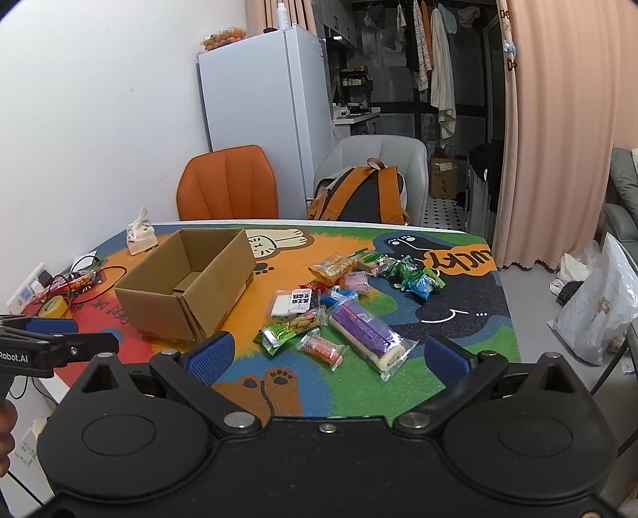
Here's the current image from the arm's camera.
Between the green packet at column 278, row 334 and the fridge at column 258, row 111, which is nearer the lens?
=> The green packet.
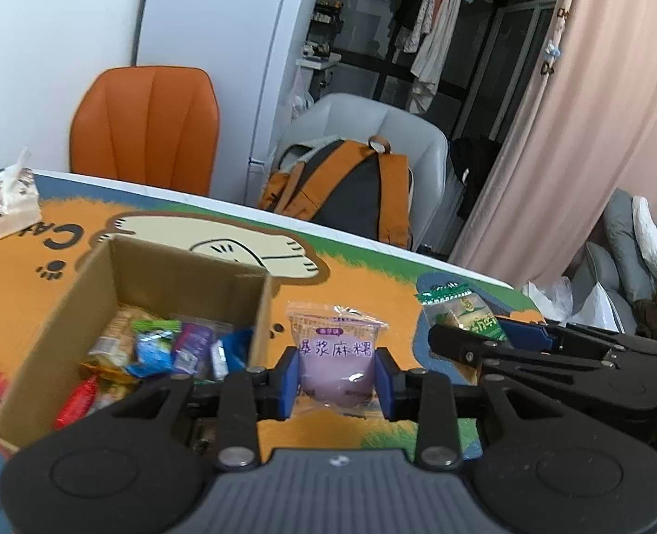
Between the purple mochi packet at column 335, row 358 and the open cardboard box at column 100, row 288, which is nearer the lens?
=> The purple mochi packet.
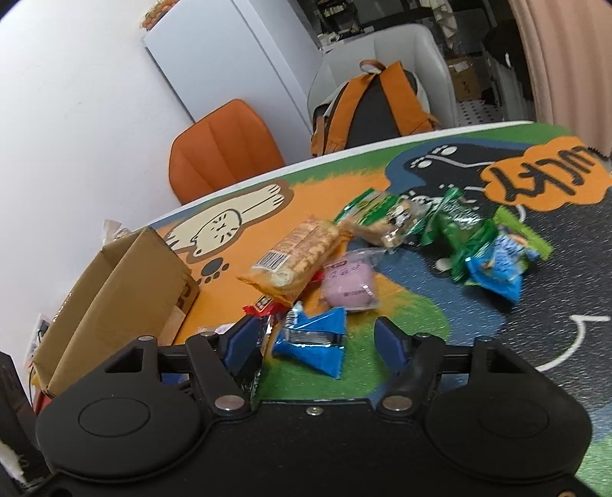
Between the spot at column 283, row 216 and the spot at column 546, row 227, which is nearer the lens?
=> The spot at column 546, row 227.
